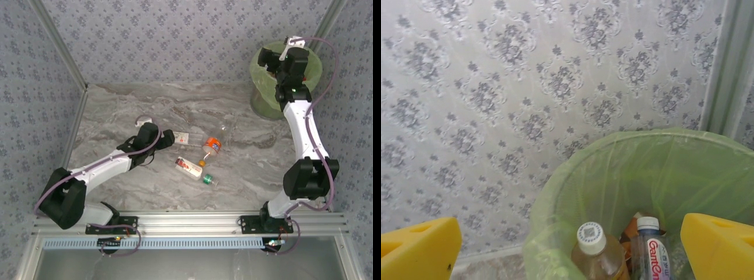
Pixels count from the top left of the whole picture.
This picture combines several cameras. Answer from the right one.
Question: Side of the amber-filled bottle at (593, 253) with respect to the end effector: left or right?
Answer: right

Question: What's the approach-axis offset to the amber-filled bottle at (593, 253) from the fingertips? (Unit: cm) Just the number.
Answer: 9.9

